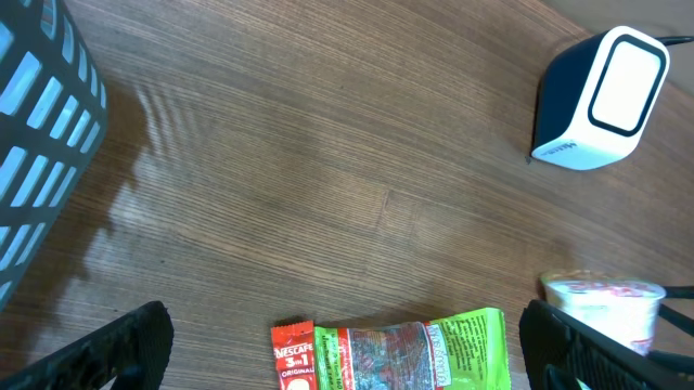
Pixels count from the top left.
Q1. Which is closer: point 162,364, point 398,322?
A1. point 162,364

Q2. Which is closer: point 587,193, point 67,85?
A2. point 67,85

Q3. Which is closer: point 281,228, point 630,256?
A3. point 281,228

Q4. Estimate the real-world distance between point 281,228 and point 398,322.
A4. roughly 13.7 centimeters

